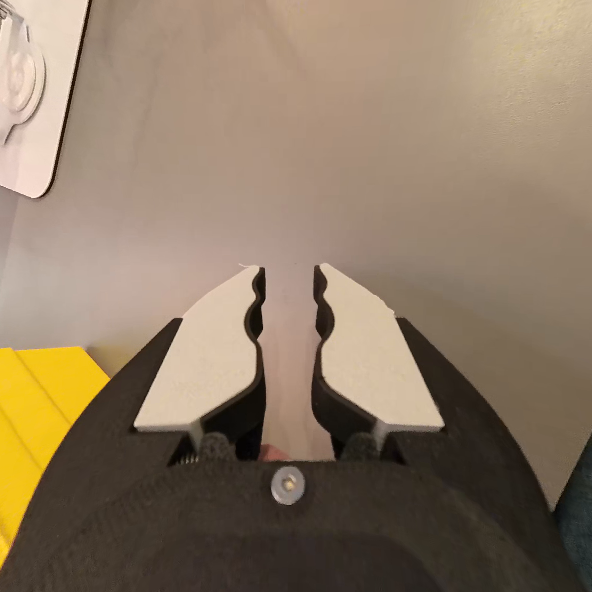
Estimate the true distance between the spot at pixel (543, 398) and the spot at pixel (240, 215). No need to be exact. Spell it out.
Twenty centimetres
Estimate depth: the spot at pixel (124, 31). No need to be exact. Spell it out.
Twenty-four centimetres
Check whether the distance from the camera to the spot at pixel (471, 588) exceeds 9 centimetres. Return a boolean.
False
how far is the spot at pixel (489, 61) from the spot at pixel (124, 31) in real life
No need to be exact. Spell it out.
Thirty centimetres
Tell me the distance from the camera to the spot at pixel (240, 215). No need to be exact. Spell it out.
Twenty centimetres
Estimate how far from the lens the spot at pixel (543, 398) is. No need to be exact. Spell it out.
Thirteen centimetres
For this image, determine the depth of the spot at pixel (217, 75). No need to be exact. Spell it out.
Twenty-one centimetres
